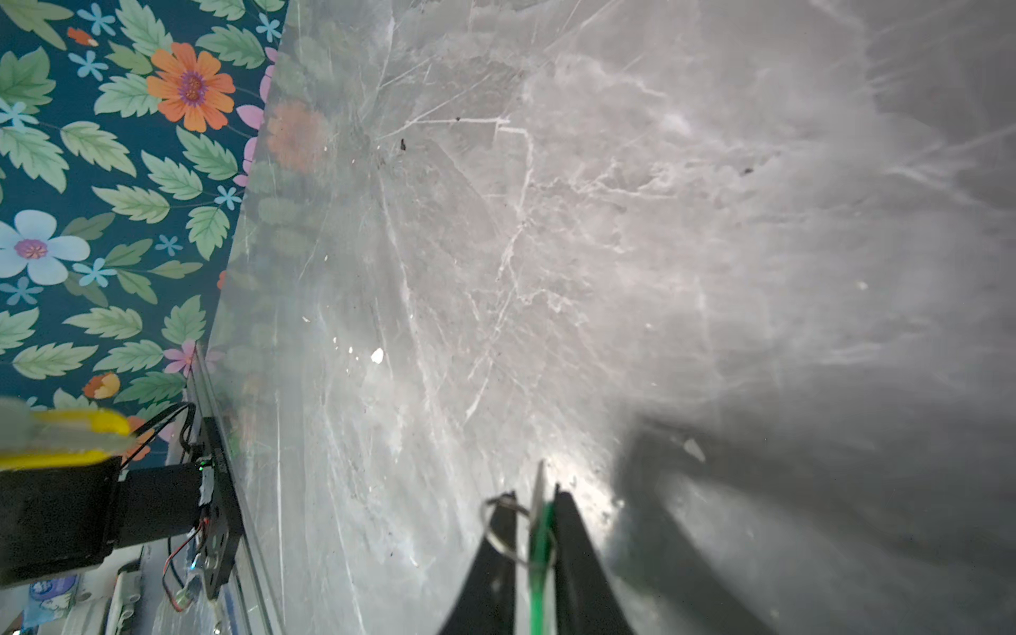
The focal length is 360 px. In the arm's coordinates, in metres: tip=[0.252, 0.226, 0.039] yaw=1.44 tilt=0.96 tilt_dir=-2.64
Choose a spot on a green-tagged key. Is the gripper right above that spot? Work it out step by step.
Green-tagged key: pixel (541, 541)
Spot straight below the gripper: (583, 491)
Offset right in the image ≈ 0.008 m, after correcting for the viewing angle (in raw pixels, the point is left of the landing spot)
Offset up in the image ≈ -0.004 m
Image right, in the arm's axes = (cos(yaw), sin(yaw)) = (cos(1.44), sin(1.44)) = (0.130, 0.991)
Image up, in the arm's axes = (-sin(yaw), cos(yaw)) = (-0.991, 0.130)
Move = offset right × image right + offset up × image up = 0.008 × (0.130, 0.991) + (-0.004) × (-0.991, 0.130) = (0.005, 0.007) m
Target = tip + move = (0.252, 0.226) + (0.005, 0.007) = (0.257, 0.233) m
Distance to move = √(0.005² + 0.007²) = 0.009 m
Lined up (within 0.02 m)? 0.009 < 0.02, so yes
